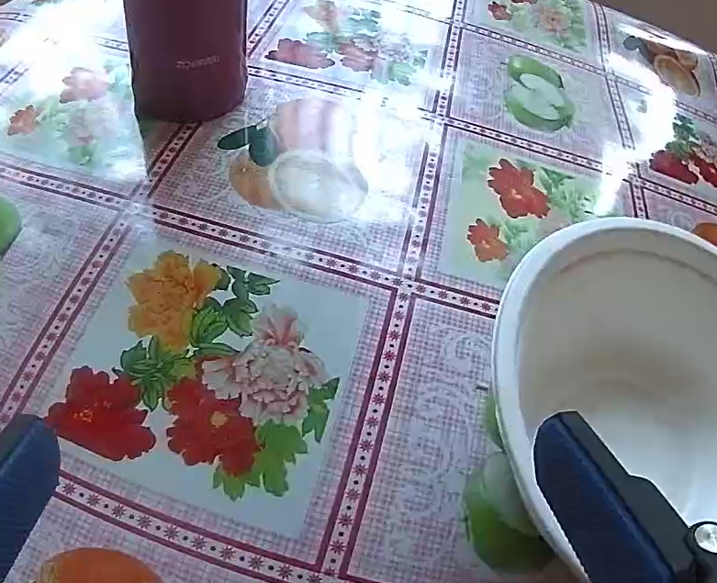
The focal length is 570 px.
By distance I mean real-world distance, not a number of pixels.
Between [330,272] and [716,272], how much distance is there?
0.16 metres

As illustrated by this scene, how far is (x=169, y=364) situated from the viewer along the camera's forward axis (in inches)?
7.71

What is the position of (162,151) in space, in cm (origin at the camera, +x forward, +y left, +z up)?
(25.7, 9.4, 6.7)

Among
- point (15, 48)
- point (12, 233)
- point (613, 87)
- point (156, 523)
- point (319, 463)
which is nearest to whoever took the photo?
point (156, 523)

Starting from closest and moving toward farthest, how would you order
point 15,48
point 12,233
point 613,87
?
point 12,233, point 15,48, point 613,87

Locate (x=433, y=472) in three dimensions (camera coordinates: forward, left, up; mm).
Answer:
(188, -27, -62)

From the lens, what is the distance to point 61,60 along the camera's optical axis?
0.29 m

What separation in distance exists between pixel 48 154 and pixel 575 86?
331 millimetres

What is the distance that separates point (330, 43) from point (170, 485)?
0.915ft

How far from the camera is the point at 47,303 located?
0.20m

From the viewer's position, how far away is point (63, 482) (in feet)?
0.54

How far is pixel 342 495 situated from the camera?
0.587ft

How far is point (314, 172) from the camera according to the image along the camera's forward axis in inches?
10.39

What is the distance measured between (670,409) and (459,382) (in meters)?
0.10

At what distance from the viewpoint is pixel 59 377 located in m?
0.18

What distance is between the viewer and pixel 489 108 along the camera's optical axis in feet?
1.05

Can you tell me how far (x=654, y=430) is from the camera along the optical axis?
0.21m

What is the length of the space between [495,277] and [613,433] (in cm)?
8.4

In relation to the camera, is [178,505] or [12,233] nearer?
[178,505]

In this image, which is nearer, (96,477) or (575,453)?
(575,453)

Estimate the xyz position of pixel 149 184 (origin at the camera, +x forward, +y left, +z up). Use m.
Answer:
(0.243, 0.095, 0.049)

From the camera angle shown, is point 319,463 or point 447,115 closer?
point 319,463

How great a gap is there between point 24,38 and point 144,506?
0.30 meters
